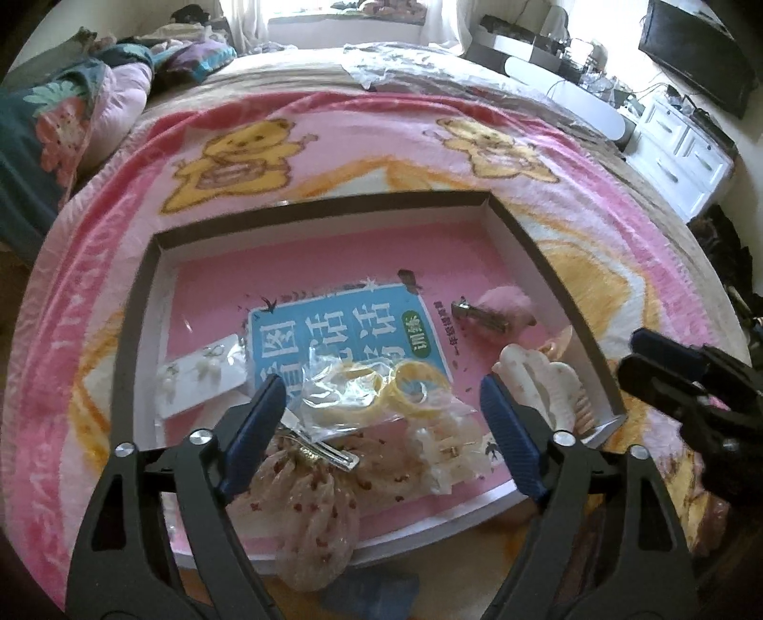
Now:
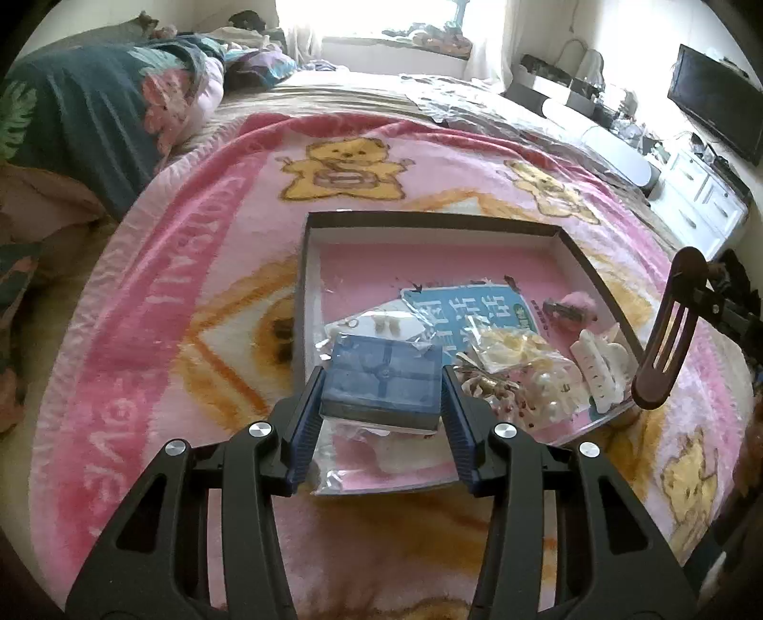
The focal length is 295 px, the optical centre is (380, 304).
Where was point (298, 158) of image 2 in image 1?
[192, 158]
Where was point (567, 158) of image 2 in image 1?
[523, 112]
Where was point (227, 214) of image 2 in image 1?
[114, 240]
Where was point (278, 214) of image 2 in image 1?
[153, 232]
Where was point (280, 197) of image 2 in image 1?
[160, 211]
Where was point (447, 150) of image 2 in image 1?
[365, 117]
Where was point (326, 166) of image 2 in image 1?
[215, 163]
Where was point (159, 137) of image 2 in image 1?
[57, 172]
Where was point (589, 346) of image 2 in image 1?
[514, 371]
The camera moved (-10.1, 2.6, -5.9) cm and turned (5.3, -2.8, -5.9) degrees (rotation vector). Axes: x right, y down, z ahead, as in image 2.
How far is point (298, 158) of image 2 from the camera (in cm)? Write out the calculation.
Match in image 1: (192, 158)
Lens distortion: too large to triangulate
Estimated depth ~ 40.3 cm
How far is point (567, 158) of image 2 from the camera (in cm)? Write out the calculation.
Match in image 1: (523, 112)
Lens distortion: too large to triangulate
Estimated depth ~ 63.8 cm
